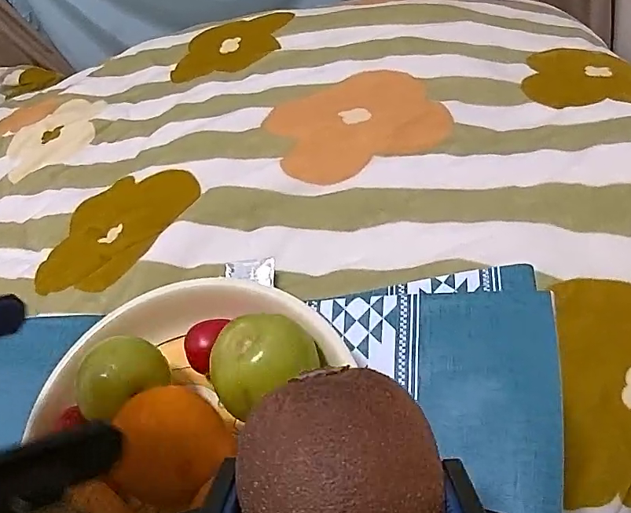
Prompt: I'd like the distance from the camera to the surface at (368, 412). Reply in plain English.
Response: The surface at (368, 412) lies at roughly 98 millimetres from the camera.

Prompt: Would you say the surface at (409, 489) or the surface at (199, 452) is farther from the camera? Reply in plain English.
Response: As for the surface at (409, 489) and the surface at (199, 452), the farther away is the surface at (199, 452).

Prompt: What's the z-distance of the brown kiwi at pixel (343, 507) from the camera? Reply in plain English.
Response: Measured from the camera, the brown kiwi at pixel (343, 507) is 85 millimetres away.

